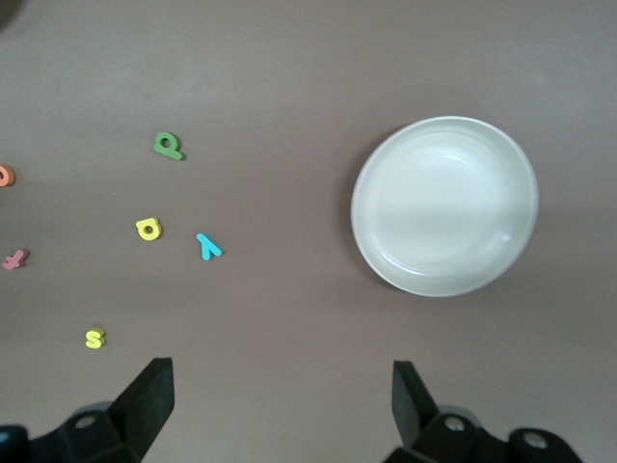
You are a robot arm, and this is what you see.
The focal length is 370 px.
Prompt: What's the z-distance of the spot at [169, 147] from the camera?
Response: 16.3 inches

Prompt: From the camera, how far is point [509, 33]?
Response: 15.0 inches

Prompt: how far away is point [562, 346] from the camera in this shot
Response: 18.2 inches

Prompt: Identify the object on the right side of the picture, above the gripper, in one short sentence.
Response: It is a round white plate.

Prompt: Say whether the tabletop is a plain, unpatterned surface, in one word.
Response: Yes

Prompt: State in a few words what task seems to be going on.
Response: Possibly sorting small letters onto a plate

Prompt: I want to know how far the spot at [169, 147] is from point [509, 33].
Response: 15.0 inches

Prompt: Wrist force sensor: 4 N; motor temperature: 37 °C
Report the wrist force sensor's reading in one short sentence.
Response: The wrist force sensor reads 4 N.

